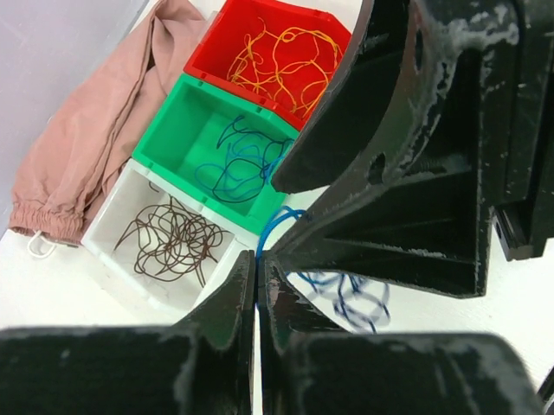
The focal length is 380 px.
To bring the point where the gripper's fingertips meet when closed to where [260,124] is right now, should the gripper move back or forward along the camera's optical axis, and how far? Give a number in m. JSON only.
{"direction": "forward", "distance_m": 0.281}

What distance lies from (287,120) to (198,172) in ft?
0.52

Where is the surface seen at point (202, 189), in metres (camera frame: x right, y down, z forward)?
(-0.096, -0.023, 0.480)

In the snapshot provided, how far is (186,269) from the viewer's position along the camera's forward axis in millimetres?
458

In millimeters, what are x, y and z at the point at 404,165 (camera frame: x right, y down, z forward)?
(29, -10, 88)

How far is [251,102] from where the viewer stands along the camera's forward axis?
0.41 m

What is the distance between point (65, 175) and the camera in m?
0.48

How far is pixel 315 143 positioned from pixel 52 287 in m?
0.54

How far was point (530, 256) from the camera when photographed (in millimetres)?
120

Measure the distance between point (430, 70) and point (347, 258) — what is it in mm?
90

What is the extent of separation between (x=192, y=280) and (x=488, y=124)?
42.2 centimetres

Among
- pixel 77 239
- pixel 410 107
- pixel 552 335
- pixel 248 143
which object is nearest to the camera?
pixel 410 107

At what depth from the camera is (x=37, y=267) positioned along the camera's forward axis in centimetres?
56.3

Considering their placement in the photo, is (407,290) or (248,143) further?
(248,143)

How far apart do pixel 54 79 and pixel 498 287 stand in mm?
667

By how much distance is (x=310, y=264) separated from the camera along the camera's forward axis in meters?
0.15

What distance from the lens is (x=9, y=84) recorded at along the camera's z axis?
0.53 meters

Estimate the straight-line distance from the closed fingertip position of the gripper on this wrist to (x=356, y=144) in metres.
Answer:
0.06

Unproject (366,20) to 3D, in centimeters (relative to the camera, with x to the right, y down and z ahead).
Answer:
(3.0, -6.2, 12.5)

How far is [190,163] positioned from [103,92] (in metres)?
0.17

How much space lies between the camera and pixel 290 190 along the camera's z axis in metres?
0.19

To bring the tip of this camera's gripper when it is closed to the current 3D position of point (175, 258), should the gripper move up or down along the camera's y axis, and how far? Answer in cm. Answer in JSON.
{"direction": "down", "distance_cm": 4.6}

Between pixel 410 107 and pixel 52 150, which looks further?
pixel 52 150

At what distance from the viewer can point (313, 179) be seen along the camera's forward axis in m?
0.18

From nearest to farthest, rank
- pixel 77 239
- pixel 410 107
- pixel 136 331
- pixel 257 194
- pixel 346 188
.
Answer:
pixel 136 331 < pixel 410 107 < pixel 346 188 < pixel 257 194 < pixel 77 239

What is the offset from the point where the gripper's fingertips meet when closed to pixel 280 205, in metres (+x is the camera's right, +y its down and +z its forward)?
(0.011, -0.022, 0.271)

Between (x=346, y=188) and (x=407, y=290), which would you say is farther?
(x=407, y=290)
